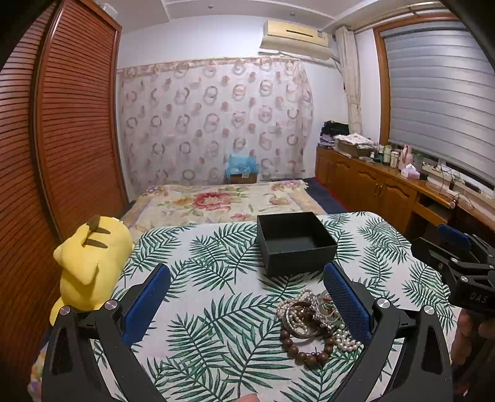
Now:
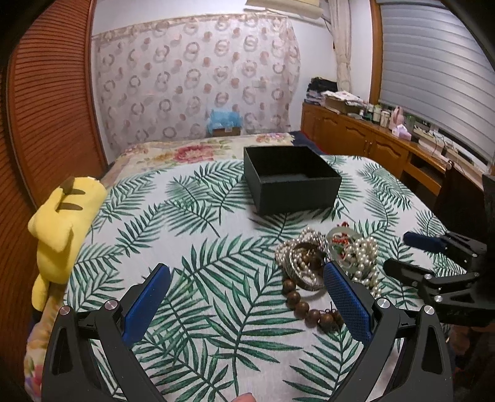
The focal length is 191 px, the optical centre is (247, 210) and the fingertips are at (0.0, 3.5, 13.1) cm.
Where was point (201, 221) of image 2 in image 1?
[220, 280]
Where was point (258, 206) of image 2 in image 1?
[266, 270]
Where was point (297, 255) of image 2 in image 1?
[293, 312]
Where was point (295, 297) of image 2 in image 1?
[288, 343]
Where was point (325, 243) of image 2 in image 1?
[316, 303]
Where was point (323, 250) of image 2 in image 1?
[313, 308]
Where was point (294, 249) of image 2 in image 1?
[293, 306]
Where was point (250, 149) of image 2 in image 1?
[262, 217]
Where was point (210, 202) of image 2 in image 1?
[227, 263]
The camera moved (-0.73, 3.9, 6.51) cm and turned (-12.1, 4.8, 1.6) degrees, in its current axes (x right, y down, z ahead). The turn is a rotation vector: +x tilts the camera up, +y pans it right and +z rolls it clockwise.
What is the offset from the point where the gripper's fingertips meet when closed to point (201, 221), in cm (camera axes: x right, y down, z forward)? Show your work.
Same point in image 1: (220, 280)
Lens distortion: too large to triangulate
Estimated depth ~ 26.1 cm
Right of the camera = (x - centre x) * depth / focal length = (201 - 247) * 26.1 / 191 = -6.3 cm
Down from the camera = (y - centre y) * depth / focal length = (221 - 210) * 26.1 / 191 = 1.5 cm
Offset = (right, down, depth) - fingertips = (-6.3, 1.5, 26.1) - (0.0, 3.5, 13.1) = (-6.3, -2.0, 13.0) cm
Between the fingers? no
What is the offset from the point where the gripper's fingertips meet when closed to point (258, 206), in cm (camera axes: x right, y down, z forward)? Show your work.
Same point in image 1: (266, 270)
Lens distortion: too large to triangulate
Estimated depth ~ 26.6 cm
Right of the camera = (x - centre x) * depth / focal length = (258 - 247) * 26.6 / 191 = 1.5 cm
Down from the camera = (y - centre y) * depth / focal length = (206 - 210) * 26.6 / 191 = -0.6 cm
Offset = (right, down, depth) - fingertips = (1.5, -0.6, 26.6) - (0.0, 3.5, 13.1) = (1.5, -4.1, 13.5) cm
Between the fingers? no
